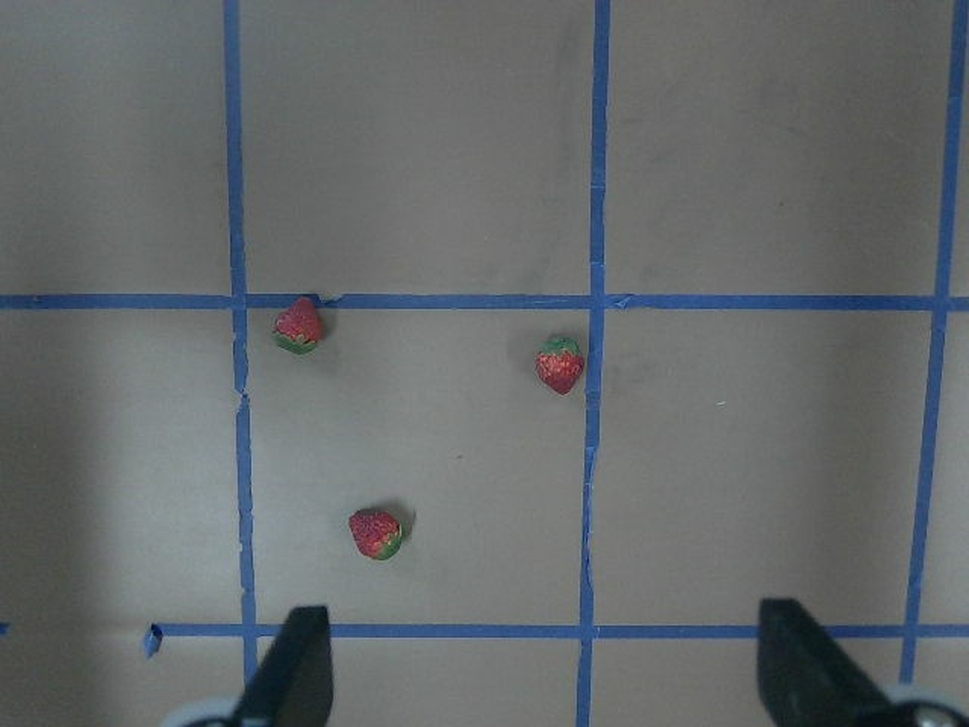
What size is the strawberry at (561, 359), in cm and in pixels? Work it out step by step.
Physical size ≈ 3.2 cm
Edges: (545, 382), (574, 342)
Size in pixels = √((574 − 545)² + (382 − 342)²) = 49 px
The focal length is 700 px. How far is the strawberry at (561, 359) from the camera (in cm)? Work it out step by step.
Distance from the camera = focal length × physical size / size in pixels = 700 × 3.2 / 49 = 45.7 cm
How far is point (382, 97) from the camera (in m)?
0.458
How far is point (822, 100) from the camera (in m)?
0.459
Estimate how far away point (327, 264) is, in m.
0.472
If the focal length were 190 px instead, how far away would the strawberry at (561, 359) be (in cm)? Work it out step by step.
Distance from the camera = focal length × physical size / size in pixels = 190 × 3.2 / 49 = 12.4 cm
